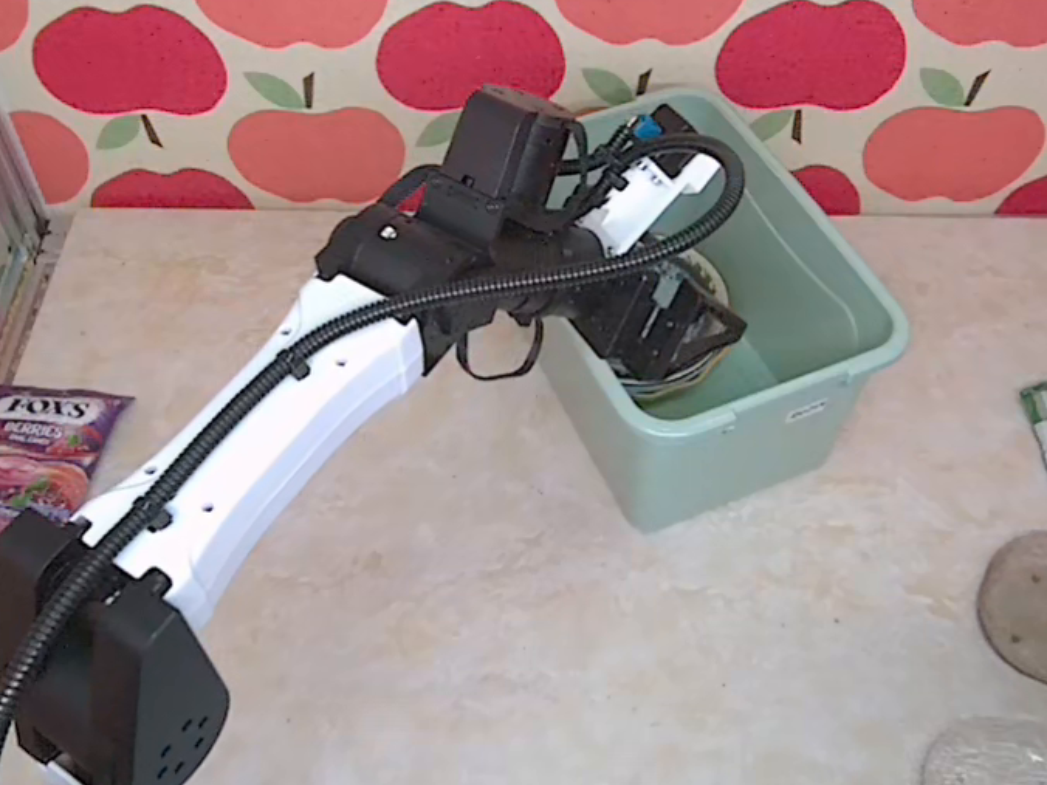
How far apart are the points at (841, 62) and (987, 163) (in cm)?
22.4
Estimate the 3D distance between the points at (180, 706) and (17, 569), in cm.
9.1
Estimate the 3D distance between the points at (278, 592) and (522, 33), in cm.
56.9
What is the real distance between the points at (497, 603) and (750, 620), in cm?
21.1
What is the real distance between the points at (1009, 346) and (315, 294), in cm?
82.2
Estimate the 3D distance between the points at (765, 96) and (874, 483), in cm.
40.6
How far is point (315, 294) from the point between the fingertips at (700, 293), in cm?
30.5
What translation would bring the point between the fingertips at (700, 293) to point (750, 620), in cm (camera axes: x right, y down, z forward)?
7.1, 26.7, 17.5
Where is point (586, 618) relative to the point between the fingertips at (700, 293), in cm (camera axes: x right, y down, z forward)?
-6.5, 26.7, 18.0
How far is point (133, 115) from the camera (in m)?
1.17
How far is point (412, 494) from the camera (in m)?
1.02
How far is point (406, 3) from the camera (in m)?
1.08
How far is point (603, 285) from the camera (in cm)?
68.8
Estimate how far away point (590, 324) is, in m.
0.71
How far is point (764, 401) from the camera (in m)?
0.86
